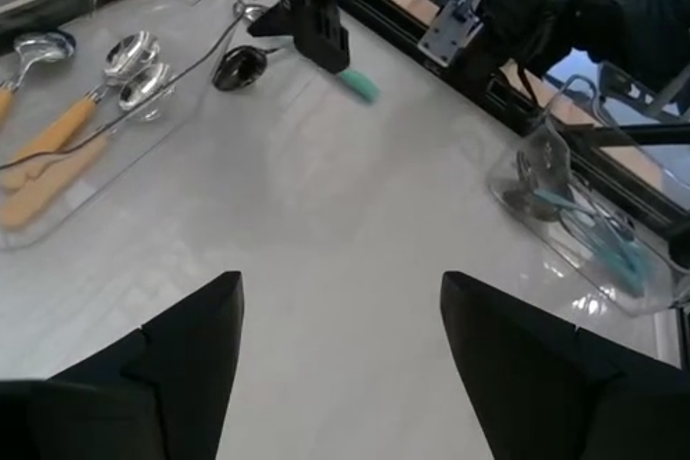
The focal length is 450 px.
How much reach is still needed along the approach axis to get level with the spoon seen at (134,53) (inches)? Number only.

13.3

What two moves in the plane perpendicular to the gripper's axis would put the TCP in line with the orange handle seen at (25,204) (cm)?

21.1 left, 5.0 down

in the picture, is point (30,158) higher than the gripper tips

yes

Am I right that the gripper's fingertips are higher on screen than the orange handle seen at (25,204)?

no

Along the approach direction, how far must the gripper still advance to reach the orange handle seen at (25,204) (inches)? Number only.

8.3

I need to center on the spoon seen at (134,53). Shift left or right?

left

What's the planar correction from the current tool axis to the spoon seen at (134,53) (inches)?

6.5 left, 2.1 up

